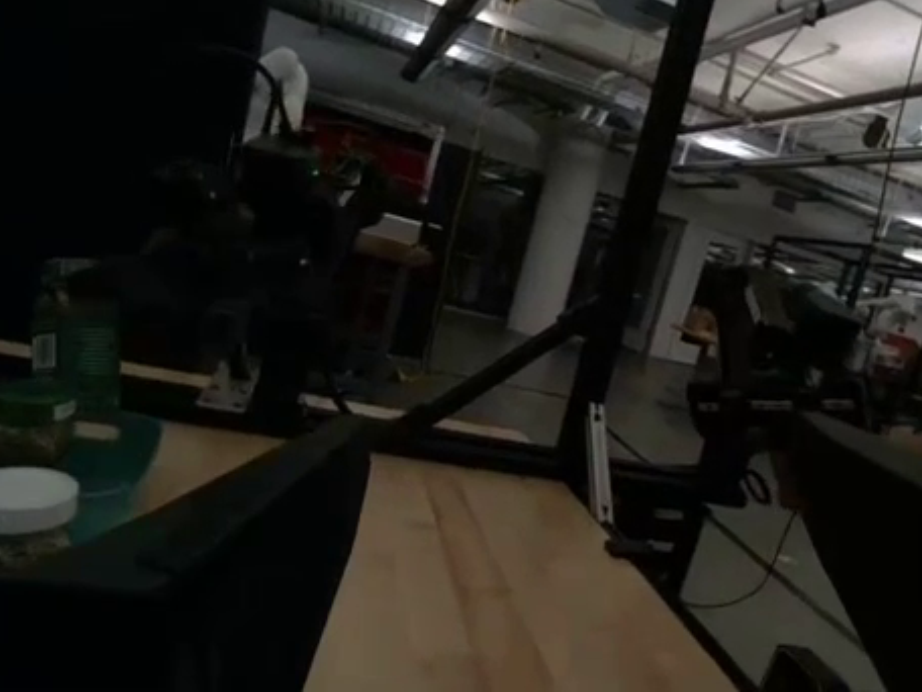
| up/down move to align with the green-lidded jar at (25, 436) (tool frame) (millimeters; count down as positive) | 141 |
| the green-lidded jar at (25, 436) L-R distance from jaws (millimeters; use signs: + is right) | -322 |
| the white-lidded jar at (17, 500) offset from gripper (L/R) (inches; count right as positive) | -9.3 |
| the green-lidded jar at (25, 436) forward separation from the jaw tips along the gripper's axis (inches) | 10.2 |
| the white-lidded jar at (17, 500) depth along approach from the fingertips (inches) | 5.8 |
